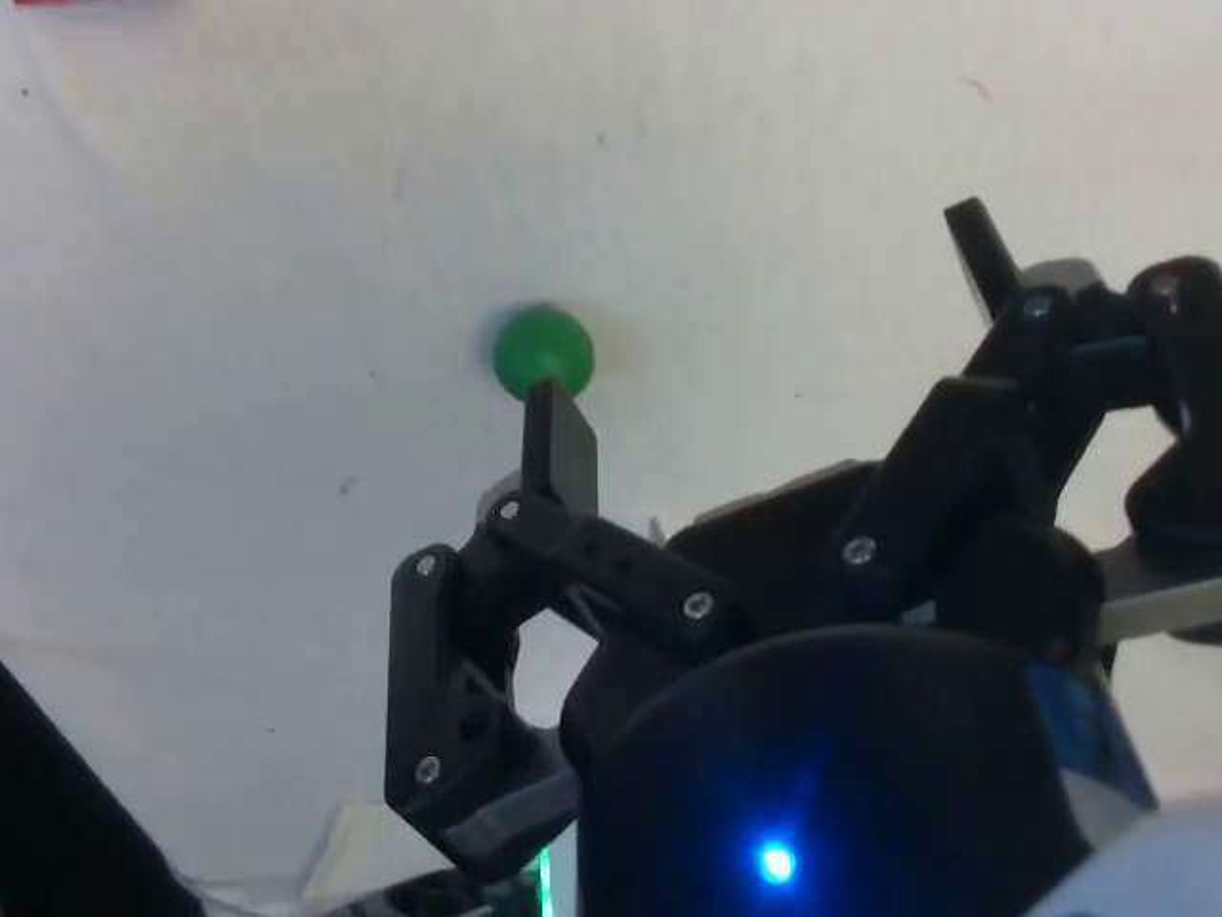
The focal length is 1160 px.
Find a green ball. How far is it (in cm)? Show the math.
Location: (545, 342)
Edge pixels: (494, 352), (592, 349)
Span in the image = sqrt((592 - 494)^2 + (352 - 349)^2) = 98 px
Physical span ≈ 4.1 cm
Depth = focal length * physical span / span in the image = 1160 * 4.1 / 98 = 48.5 cm
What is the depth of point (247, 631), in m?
0.648
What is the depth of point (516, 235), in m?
0.486
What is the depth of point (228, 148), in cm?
45.2
